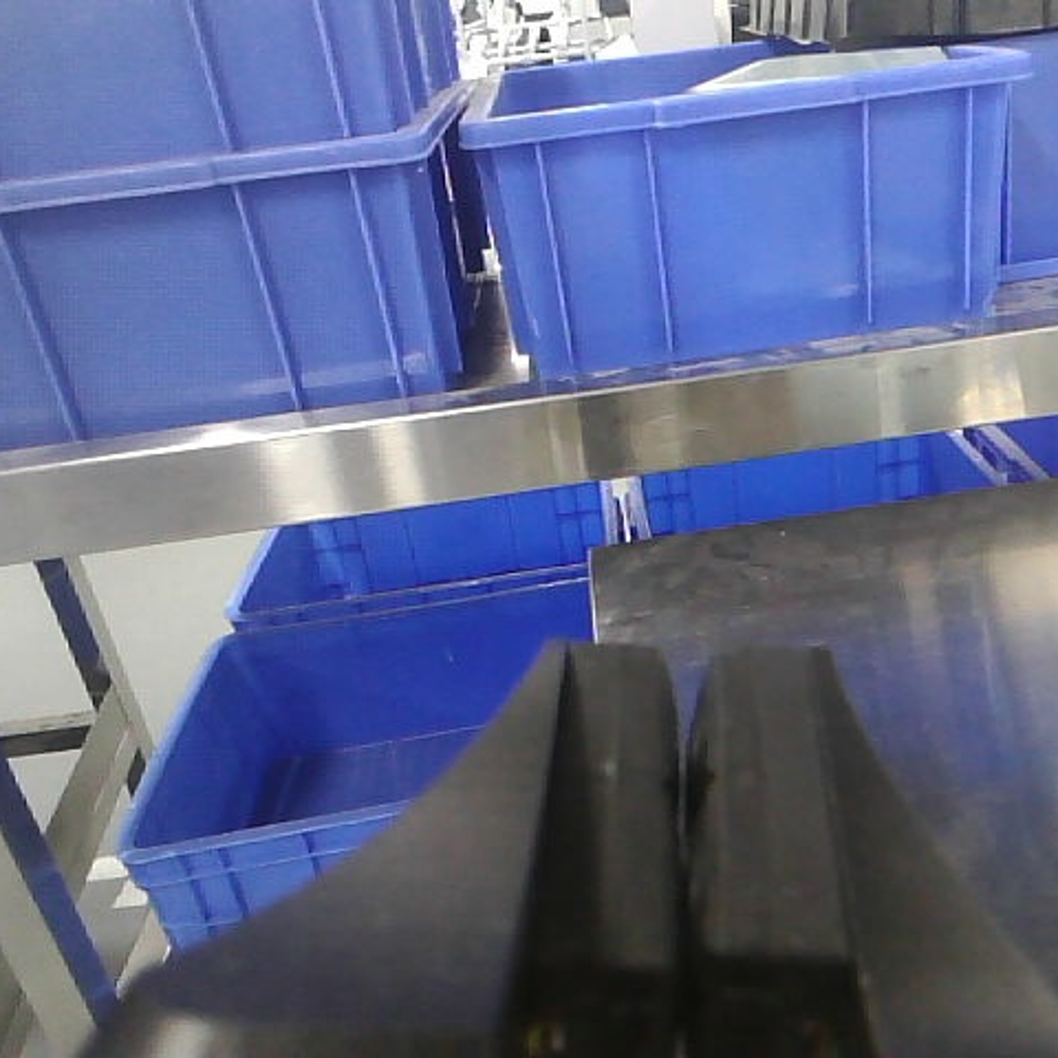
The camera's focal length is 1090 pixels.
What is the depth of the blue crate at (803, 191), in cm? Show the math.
Real size ≈ 31.8 cm
Opposite edges: (494, 229), (1002, 168)
Size in the image = √((1002 - 494)² + (229 - 168)²) = 512 px
Depth = focal length · real size / size in the image = 1090 · 31.8 / 512 = 67.7 cm
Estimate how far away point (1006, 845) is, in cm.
42.2
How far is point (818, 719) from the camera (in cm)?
10.0
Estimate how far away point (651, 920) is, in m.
0.080
